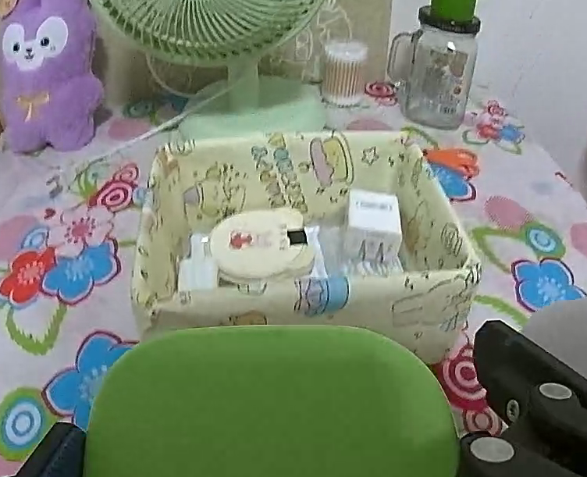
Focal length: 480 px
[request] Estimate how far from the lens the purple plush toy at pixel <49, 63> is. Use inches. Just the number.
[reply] 18.6
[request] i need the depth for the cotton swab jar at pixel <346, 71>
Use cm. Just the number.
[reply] 56.4
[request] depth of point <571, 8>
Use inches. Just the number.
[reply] 23.9
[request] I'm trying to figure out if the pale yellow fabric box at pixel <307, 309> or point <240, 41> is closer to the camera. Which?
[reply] pale yellow fabric box at pixel <307, 309>
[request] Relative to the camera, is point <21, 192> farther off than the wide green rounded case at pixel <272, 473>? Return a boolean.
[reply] true
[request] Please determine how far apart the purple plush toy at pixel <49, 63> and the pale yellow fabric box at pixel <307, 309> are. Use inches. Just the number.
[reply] 17.1
